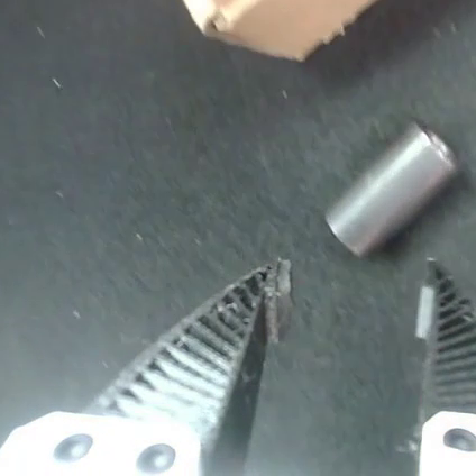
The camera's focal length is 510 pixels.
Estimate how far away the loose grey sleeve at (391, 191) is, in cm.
15.0
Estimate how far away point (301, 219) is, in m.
0.18
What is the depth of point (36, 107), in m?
0.23
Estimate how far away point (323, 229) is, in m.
0.17
